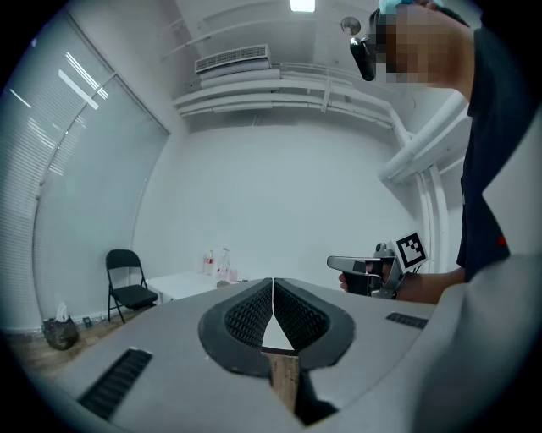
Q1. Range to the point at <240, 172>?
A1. About 1.39m.

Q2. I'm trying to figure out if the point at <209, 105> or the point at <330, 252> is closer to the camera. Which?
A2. The point at <330, 252>.

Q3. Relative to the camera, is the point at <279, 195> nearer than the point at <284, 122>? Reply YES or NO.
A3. YES.

